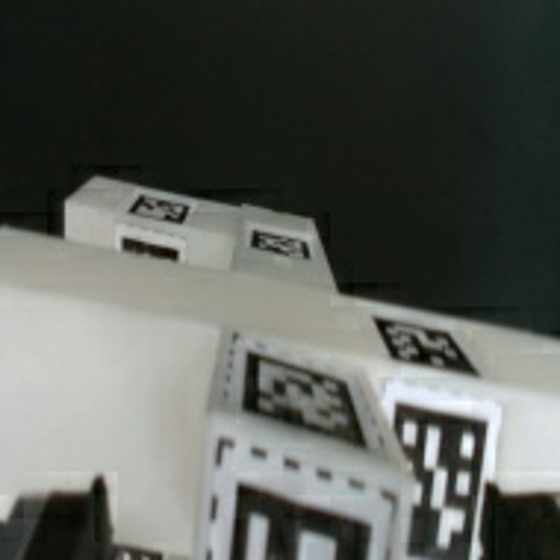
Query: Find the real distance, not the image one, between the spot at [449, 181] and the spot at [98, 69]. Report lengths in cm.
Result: 14.4 centimetres.
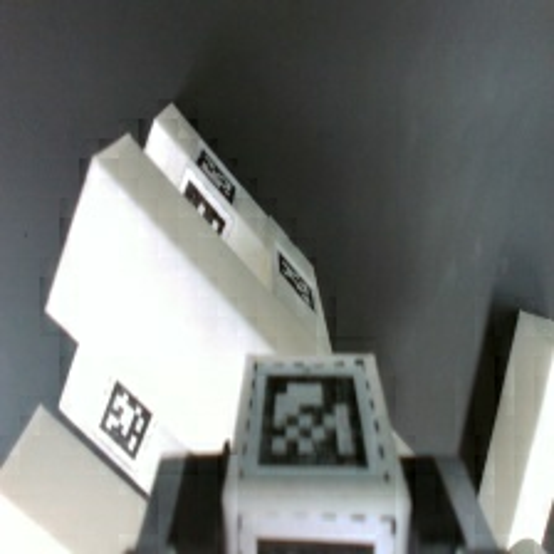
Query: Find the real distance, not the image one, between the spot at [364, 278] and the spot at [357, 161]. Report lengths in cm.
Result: 3.8 centimetres.
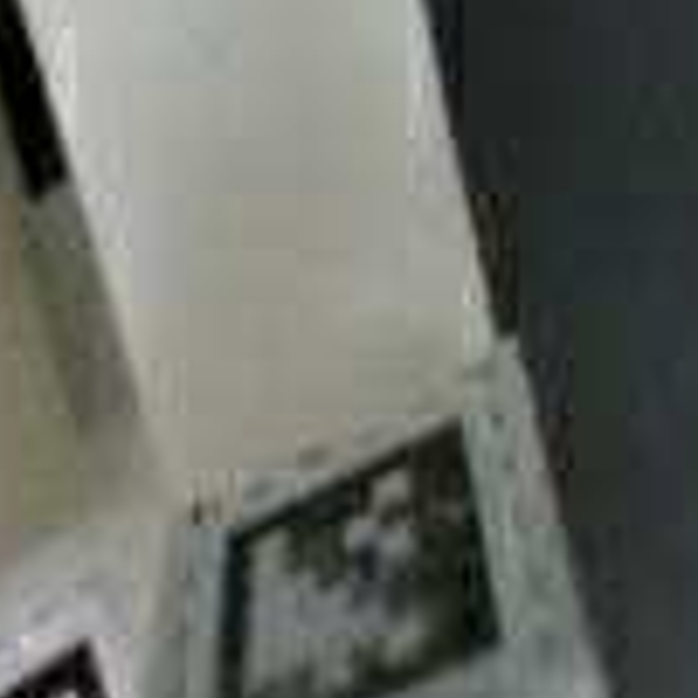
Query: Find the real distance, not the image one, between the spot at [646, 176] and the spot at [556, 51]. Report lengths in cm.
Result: 2.2 centimetres.
